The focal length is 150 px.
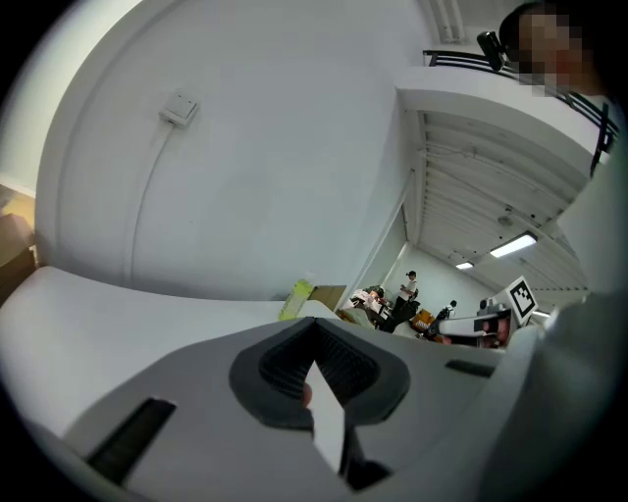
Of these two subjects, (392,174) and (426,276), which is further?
(426,276)

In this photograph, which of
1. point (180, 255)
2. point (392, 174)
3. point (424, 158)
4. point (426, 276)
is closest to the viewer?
point (180, 255)

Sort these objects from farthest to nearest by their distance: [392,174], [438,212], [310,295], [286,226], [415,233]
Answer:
[415,233]
[438,212]
[392,174]
[310,295]
[286,226]

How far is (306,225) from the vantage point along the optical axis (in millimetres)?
764

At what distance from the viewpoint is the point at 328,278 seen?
125.6 cm

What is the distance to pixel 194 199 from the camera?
36.7cm

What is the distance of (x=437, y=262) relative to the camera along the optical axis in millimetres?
4635

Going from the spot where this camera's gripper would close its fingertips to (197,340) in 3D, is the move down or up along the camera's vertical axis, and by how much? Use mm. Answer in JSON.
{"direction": "down", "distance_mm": 171}

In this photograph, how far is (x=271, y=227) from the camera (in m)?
0.618

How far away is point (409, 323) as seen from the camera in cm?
445.3

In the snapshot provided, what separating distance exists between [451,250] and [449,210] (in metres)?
2.428

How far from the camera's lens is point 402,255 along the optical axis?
5.259 metres

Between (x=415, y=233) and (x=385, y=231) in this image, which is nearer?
(x=385, y=231)

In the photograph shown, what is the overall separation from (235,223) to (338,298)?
1.380 meters

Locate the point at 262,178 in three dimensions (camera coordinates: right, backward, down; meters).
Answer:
(-0.188, -0.493, -0.257)

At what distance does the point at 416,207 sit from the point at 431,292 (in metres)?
3.791

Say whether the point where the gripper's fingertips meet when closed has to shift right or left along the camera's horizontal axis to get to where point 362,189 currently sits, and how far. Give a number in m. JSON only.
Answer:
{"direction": "right", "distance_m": 0.343}

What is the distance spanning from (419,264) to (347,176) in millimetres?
5703

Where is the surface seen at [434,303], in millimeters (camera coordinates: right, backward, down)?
(4370, -4345, 1981)

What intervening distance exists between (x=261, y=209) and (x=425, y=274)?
6.163 metres

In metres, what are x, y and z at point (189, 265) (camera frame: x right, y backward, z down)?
(-0.440, -0.432, 0.057)

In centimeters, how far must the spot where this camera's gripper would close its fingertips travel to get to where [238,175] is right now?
50.8

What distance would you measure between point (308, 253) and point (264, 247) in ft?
1.028

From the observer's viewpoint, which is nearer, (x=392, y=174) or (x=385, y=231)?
(x=392, y=174)

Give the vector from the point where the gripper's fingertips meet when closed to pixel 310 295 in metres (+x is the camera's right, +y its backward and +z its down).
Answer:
(-0.037, -1.017, 0.311)

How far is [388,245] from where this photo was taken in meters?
3.322

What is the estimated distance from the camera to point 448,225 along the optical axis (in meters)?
2.754
